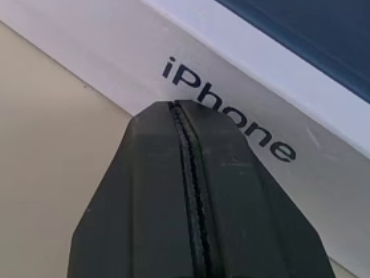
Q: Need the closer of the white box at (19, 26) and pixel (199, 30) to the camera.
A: Pixel (199, 30), I think.
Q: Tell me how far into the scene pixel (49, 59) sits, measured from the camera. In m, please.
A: Roughly 0.120m.
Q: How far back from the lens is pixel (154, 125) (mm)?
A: That's 81mm.
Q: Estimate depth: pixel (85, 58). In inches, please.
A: Its depth is about 4.3in.
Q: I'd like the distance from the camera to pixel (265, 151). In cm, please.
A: The camera is 9.7cm from pixel (265, 151).
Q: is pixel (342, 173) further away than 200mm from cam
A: no
